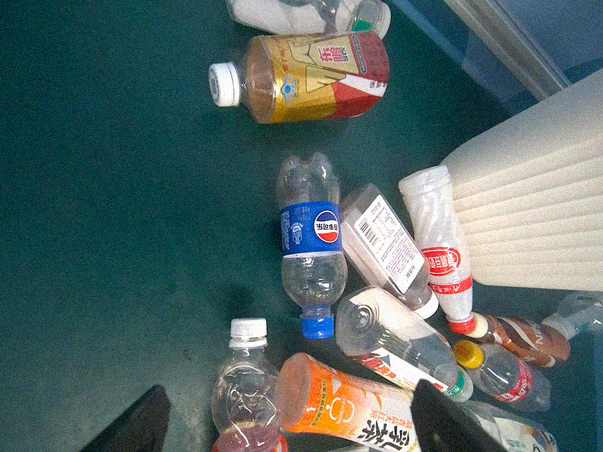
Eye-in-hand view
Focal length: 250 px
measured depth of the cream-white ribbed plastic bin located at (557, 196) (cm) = 25
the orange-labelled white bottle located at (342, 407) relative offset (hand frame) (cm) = right 5, down 11 and forward 7
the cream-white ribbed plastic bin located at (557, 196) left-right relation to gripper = right
